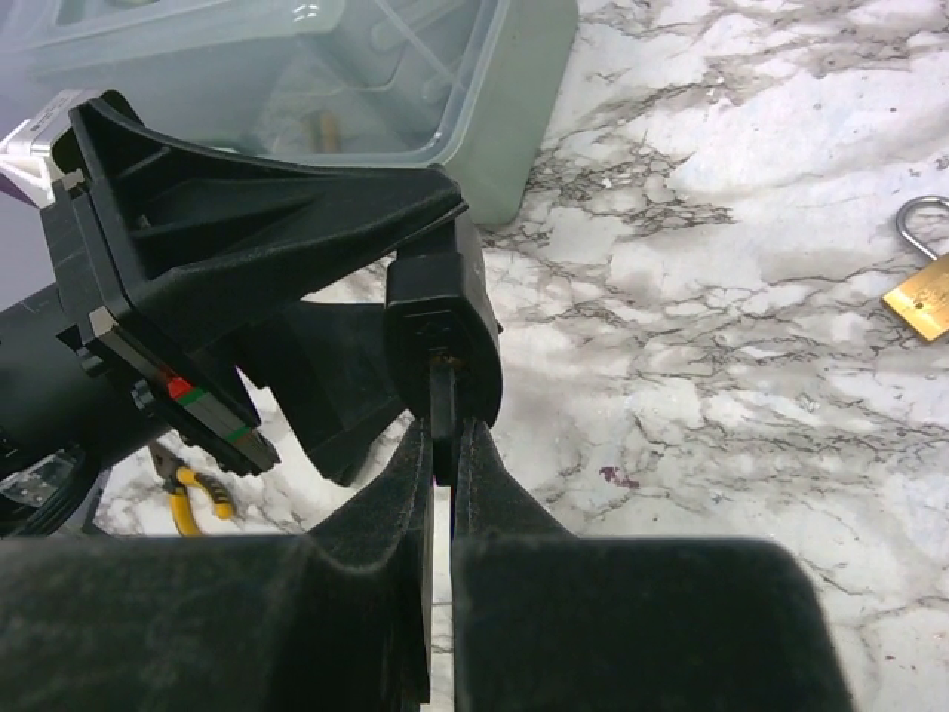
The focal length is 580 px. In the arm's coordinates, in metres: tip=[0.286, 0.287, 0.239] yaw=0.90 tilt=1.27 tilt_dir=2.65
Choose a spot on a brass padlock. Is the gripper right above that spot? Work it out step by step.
Brass padlock: pixel (921, 300)
Where the gripper would land: (666, 507)
Offset right in the picture ≈ 0.139 m
Offset up in the picture ≈ 0.090 m
Picture right, in the arm's axes = (cos(yaw), sin(yaw)) = (cos(0.90), sin(0.90)) = (0.622, 0.783)
Picture up, in the arm's axes = (-sin(yaw), cos(yaw)) = (-0.783, 0.622)
Move = offset right × picture right + offset up × picture up = 0.139 × (0.622, 0.783) + 0.090 × (-0.783, 0.622) = (0.016, 0.165) m
New position = tip + move = (0.286, 0.287) + (0.016, 0.165) = (0.302, 0.452) m
Distance to move = √(0.016² + 0.165²) = 0.166 m
Lined up (within 0.02 m)? 0.166 ≥ 0.02, so no
